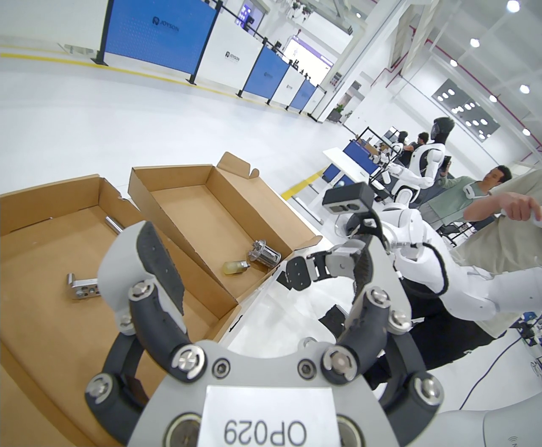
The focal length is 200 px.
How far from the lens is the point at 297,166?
10.710 ft

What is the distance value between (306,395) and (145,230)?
0.294ft

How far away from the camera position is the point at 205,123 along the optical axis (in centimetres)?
246.0

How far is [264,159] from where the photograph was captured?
273.7 centimetres

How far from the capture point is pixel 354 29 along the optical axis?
520.0cm

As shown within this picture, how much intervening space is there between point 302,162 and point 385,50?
5.541m

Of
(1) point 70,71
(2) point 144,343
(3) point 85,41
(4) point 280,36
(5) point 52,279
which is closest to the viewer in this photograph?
(2) point 144,343

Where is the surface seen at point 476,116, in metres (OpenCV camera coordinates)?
(5.915, -3.123, 5.075)

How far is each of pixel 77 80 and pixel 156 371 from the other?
2.568 metres

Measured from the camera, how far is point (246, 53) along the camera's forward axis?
346.8cm

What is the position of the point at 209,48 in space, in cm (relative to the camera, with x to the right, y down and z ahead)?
(-82.9, -275.6, 296.0)

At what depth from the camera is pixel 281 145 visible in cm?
355.1

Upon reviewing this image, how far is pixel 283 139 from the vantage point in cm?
384.6

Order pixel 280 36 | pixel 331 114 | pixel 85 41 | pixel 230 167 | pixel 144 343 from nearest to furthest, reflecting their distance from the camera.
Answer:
1. pixel 144 343
2. pixel 230 167
3. pixel 85 41
4. pixel 280 36
5. pixel 331 114

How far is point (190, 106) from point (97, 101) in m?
1.180

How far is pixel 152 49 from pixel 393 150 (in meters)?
3.898

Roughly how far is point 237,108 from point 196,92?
0.763 m

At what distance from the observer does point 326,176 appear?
342.5 centimetres

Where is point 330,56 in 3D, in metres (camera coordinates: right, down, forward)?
(1.925, -4.970, 5.616)

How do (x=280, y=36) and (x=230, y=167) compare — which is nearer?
(x=230, y=167)

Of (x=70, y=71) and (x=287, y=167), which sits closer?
(x=70, y=71)

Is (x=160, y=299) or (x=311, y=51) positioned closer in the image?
(x=160, y=299)

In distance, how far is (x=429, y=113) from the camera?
570.5 centimetres
